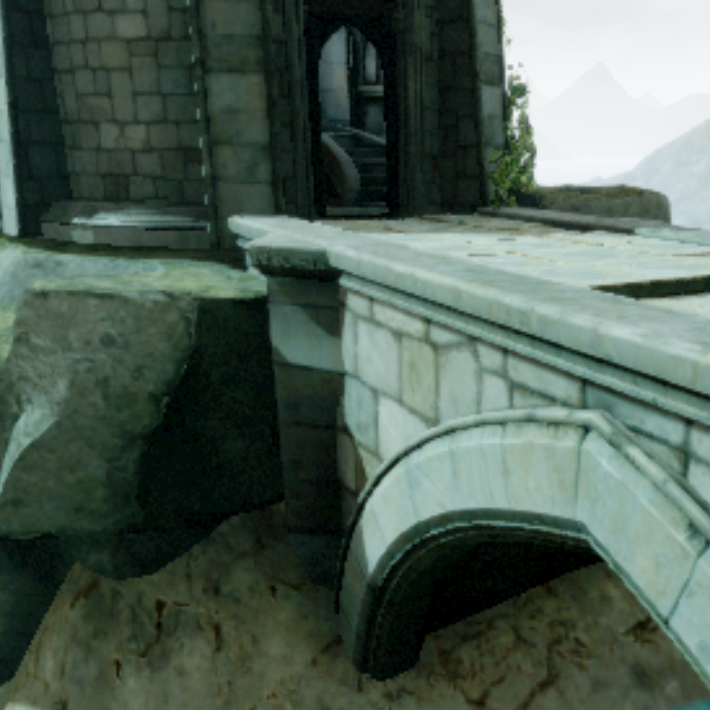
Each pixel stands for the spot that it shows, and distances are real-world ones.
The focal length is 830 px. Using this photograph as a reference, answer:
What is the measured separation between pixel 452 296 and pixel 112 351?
415cm

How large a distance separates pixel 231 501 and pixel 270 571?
90 centimetres

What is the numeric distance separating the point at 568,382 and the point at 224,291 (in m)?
5.00

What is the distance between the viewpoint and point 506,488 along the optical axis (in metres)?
5.30

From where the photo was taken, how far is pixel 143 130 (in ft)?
38.1

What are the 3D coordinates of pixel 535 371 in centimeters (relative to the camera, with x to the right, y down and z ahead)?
(113, 12, 506)

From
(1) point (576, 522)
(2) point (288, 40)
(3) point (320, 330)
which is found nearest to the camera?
(1) point (576, 522)

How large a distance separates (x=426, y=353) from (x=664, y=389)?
267cm

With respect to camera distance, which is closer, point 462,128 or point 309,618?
point 309,618

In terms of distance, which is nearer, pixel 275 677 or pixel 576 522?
pixel 576 522

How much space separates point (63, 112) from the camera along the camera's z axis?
1242cm

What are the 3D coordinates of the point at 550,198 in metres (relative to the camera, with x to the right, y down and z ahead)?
(2.74, -2.11, 11.56)

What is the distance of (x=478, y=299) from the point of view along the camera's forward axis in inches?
212

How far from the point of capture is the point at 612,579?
958 cm

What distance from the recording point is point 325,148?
606 inches

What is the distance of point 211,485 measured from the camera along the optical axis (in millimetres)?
9395

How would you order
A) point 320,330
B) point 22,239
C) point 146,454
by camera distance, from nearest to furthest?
point 320,330 < point 146,454 < point 22,239

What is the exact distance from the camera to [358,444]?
315 inches

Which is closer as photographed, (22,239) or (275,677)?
(275,677)

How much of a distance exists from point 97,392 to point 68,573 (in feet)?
7.12

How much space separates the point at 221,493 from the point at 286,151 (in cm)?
462

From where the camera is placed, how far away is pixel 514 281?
5.64 metres

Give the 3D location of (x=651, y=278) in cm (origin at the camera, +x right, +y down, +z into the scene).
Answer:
(224, -56, 613)
